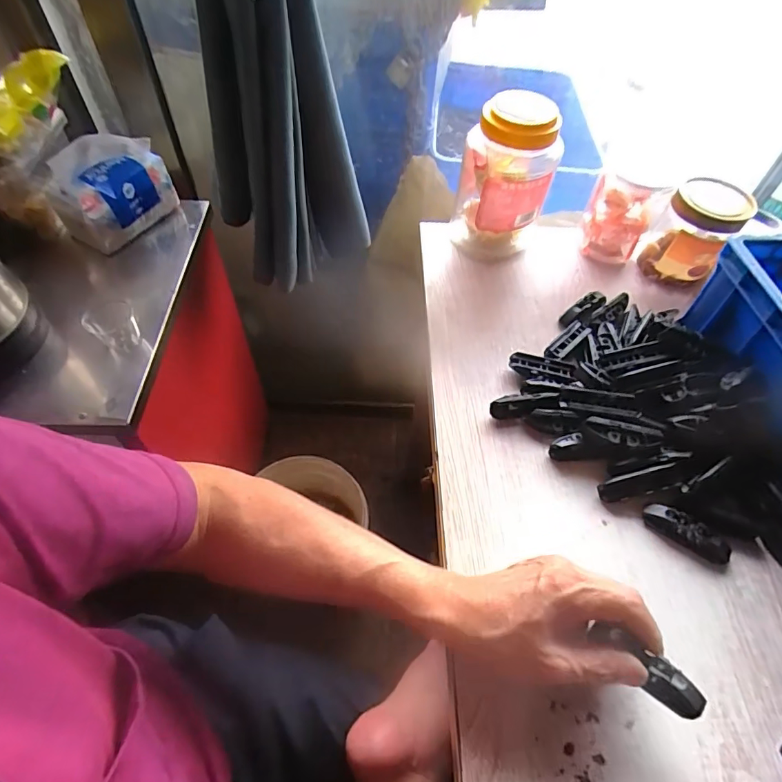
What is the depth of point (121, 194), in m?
0.644
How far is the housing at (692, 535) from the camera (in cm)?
40.5
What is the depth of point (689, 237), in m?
0.539
